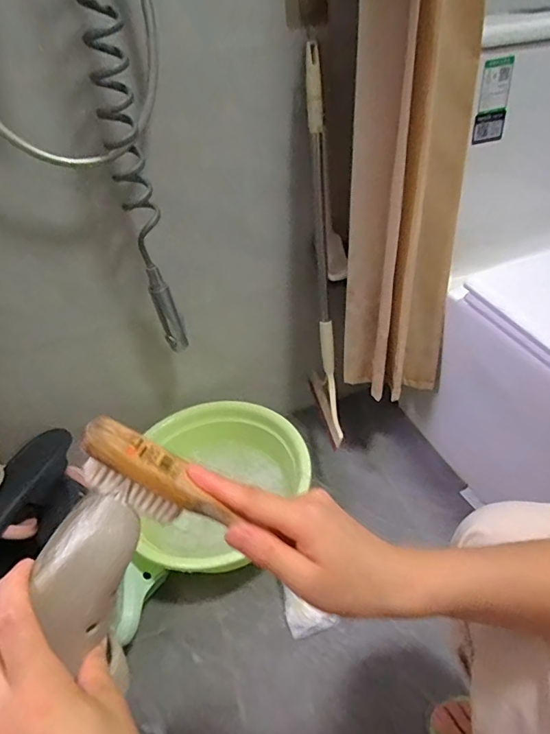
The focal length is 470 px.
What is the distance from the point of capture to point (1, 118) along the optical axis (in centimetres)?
61.2

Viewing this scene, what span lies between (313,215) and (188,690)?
795mm

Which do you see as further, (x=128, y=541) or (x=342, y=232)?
(x=342, y=232)

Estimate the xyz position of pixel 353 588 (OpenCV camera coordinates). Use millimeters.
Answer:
(50, 140, 295)

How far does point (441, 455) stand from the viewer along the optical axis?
986mm

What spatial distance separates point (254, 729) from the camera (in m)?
0.676

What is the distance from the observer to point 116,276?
2.689 ft

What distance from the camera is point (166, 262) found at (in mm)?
886

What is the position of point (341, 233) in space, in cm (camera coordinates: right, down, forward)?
(12.0, -23.9, 83.7)

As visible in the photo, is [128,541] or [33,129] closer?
[128,541]

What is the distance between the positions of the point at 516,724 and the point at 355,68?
75.3 centimetres

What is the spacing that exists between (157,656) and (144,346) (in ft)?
1.786

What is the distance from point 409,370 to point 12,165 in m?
0.740

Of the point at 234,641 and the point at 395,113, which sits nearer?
the point at 395,113

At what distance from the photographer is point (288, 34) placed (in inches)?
26.48

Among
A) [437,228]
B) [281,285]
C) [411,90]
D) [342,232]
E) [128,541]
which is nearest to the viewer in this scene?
[128,541]

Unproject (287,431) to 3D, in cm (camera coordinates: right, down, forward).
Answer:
(2.4, 13.0, 94.3)

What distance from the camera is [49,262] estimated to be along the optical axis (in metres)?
0.782

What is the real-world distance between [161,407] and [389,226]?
0.609 metres

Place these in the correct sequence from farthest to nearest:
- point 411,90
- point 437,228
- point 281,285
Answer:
1. point 281,285
2. point 437,228
3. point 411,90

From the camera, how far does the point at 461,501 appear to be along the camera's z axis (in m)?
0.920

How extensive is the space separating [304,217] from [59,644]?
28.27 inches

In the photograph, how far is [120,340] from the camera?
2.998 feet
